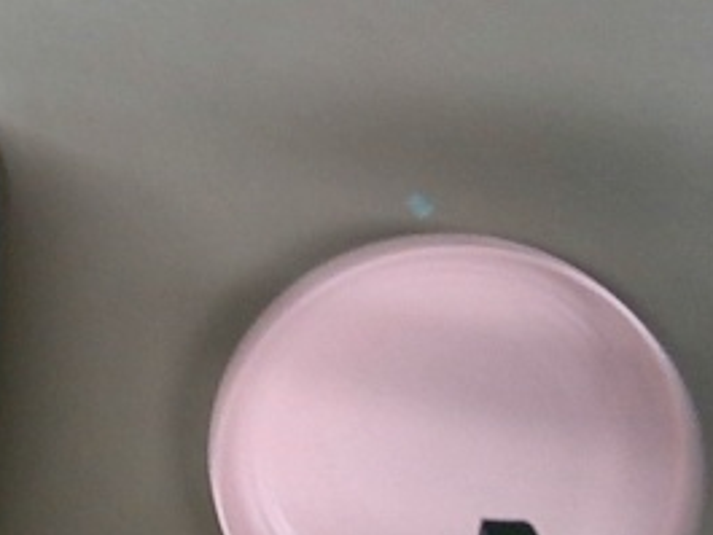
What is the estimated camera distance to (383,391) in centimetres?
46.0

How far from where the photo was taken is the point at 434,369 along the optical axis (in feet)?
1.502

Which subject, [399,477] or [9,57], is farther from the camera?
[399,477]

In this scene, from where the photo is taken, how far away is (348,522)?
474mm

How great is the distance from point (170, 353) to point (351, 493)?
10.1 cm

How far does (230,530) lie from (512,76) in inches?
8.92

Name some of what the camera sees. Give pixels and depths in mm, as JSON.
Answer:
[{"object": "pink plate", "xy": [458, 453], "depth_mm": 468}]

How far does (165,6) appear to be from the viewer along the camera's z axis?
0.418 metres

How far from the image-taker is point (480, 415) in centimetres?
46.4

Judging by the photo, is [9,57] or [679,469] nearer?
[9,57]

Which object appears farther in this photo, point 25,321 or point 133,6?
point 25,321

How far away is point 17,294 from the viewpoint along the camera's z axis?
1.464 feet

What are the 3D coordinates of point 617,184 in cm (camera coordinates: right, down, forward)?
(10.6, -3.5, 44.3)

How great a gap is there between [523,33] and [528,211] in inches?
2.89

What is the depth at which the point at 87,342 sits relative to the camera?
17.82 inches

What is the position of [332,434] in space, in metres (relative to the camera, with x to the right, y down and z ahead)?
(-0.012, 0.072, 0.464)

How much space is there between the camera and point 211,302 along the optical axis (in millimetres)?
450

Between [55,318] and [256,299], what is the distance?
8.9cm
